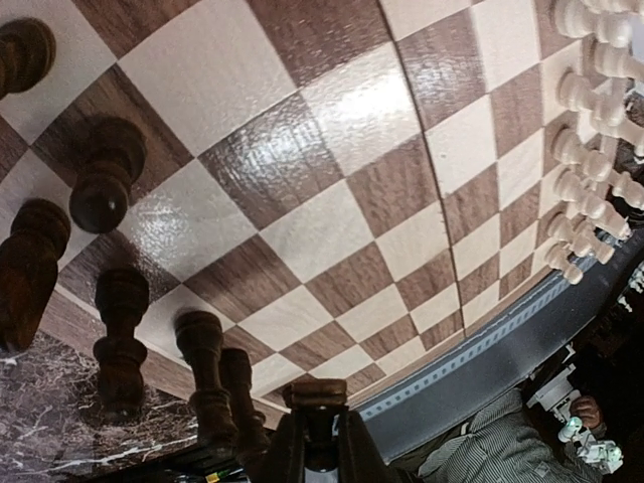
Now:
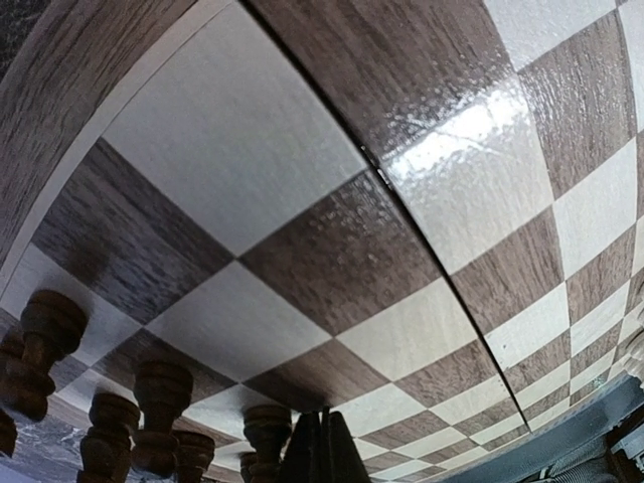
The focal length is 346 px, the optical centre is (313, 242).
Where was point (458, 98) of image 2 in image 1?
out of view
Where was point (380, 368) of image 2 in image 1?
[335, 150]
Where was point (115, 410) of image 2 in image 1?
[44, 213]
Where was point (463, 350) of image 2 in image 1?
[408, 146]
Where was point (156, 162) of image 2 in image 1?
out of view
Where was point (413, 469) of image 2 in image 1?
[354, 366]
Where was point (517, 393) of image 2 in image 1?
[455, 246]
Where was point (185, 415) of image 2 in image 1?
[122, 229]
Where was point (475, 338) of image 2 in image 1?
[418, 132]
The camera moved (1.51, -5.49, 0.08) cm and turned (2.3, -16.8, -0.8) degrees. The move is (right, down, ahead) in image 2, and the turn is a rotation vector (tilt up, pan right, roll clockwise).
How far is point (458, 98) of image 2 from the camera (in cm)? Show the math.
Same point in image 1: out of view, so can't triangulate
Estimated depth ≈ 4.6 cm
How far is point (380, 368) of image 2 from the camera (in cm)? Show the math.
Same point in image 1: (335, 150)
Lens distortion: too large to triangulate
Estimated depth ≈ 8.7 cm
